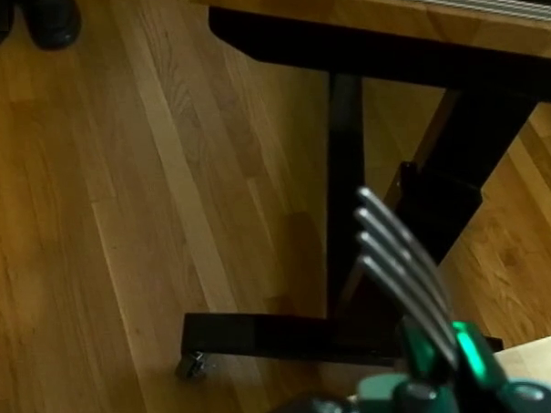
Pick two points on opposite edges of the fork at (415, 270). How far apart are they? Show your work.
Actual size ≈ 1.3 cm
Endpoints: (390, 295), (430, 257)
Apparent size = √((430 − 390)² + (295 − 257)²) = 55 px
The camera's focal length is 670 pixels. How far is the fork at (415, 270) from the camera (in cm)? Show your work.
Depth = focal length × actual size / apparent size = 670 × 1.3 / 55 = 15.8 cm
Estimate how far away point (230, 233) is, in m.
1.45
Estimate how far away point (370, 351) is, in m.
1.23
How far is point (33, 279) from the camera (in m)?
1.33
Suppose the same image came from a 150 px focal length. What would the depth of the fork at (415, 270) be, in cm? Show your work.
Depth = focal length × actual size / apparent size = 150 × 1.3 / 55 = 3.5 cm
